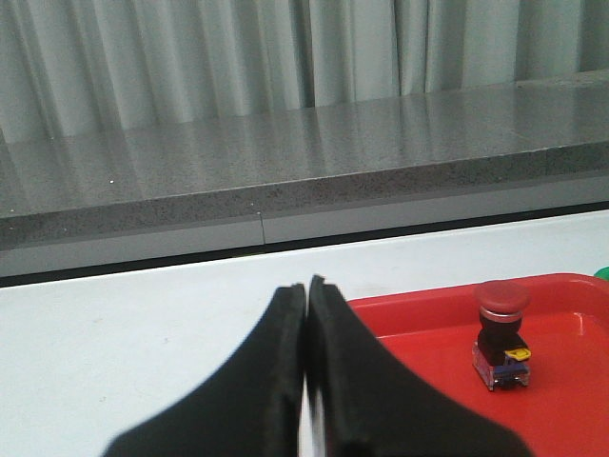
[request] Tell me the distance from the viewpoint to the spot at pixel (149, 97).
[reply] The depth is 119.2 centimetres.
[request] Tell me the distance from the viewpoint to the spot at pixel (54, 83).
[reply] The depth is 112.4 centimetres.
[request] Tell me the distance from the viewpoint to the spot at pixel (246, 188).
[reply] The depth is 60.9 centimetres.
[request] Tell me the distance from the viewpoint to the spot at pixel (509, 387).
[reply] The depth is 35.3 centimetres.
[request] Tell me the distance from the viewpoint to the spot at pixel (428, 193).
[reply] The depth is 62.2 centimetres.
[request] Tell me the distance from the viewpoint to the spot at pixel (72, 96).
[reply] The depth is 115.1 centimetres.
